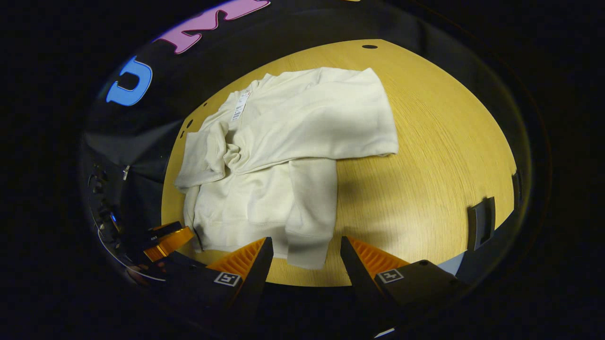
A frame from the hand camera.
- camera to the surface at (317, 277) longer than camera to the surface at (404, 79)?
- no
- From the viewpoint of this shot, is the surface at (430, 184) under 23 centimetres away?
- yes
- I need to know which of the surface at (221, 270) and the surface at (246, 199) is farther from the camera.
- the surface at (246, 199)
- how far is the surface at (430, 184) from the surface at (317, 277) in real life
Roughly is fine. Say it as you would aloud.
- twenty-one centimetres
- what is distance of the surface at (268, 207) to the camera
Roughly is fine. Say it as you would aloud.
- twenty-one centimetres
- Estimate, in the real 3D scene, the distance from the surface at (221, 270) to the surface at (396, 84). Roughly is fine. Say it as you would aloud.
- thirty-nine centimetres
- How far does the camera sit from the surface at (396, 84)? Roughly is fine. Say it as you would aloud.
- twenty-one centimetres
